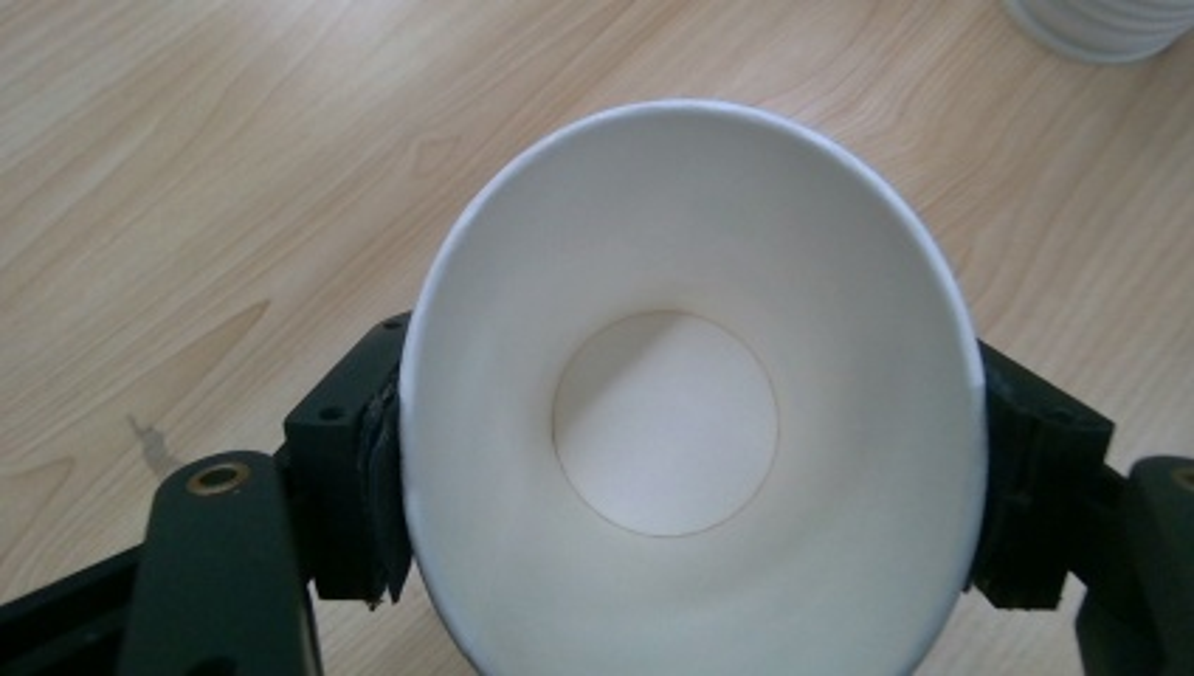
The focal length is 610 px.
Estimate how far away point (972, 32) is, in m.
0.23
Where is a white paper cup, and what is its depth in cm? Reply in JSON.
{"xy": [581, 432], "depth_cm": 14.3}
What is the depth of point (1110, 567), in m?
0.06
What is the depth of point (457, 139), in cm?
21.3
